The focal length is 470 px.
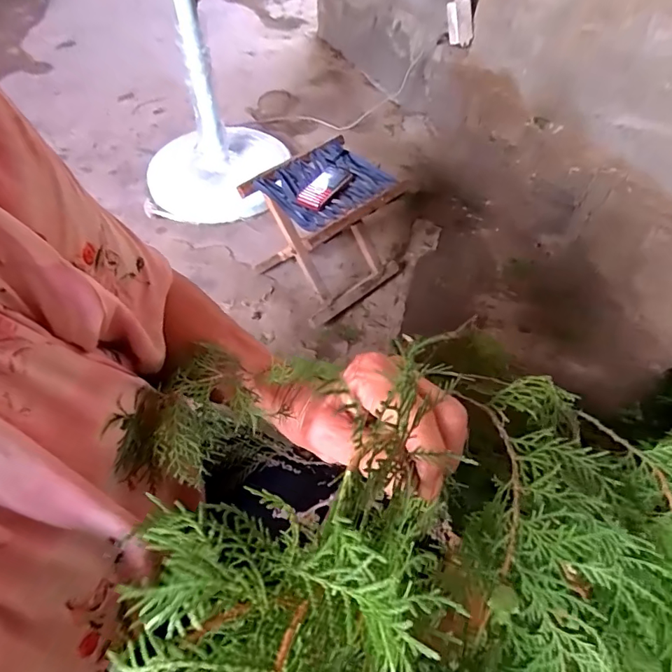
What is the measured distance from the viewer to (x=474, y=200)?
119.4cm

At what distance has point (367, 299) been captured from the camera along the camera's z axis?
3.414ft

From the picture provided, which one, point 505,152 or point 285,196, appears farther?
point 505,152

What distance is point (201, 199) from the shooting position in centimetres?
122.1

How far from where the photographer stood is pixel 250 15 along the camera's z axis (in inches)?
69.15

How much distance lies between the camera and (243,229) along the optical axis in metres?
1.148

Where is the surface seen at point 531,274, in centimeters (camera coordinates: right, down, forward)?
(44.5, -14.1, 106.6)

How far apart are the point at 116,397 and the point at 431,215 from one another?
105.6 cm

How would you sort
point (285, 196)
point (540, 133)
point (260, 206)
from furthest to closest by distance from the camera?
point (260, 206)
point (540, 133)
point (285, 196)

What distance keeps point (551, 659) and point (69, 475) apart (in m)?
0.235

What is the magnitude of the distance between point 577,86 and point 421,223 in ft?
1.372

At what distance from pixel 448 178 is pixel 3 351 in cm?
120.8

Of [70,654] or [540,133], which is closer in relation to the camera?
[70,654]

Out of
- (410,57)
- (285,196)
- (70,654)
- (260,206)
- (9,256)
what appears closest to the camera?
(9,256)

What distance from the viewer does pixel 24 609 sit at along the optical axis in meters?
0.229

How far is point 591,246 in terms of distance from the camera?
976 mm

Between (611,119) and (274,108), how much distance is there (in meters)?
0.945

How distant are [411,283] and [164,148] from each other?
2.542 ft

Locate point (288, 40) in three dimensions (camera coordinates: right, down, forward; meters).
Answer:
(-0.167, -1.045, 1.659)

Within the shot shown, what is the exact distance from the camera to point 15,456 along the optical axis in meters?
0.210

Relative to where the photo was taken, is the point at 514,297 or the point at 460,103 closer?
the point at 514,297

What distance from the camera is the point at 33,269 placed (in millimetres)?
217

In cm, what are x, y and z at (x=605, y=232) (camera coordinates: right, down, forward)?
(54.6, -21.0, 94.7)
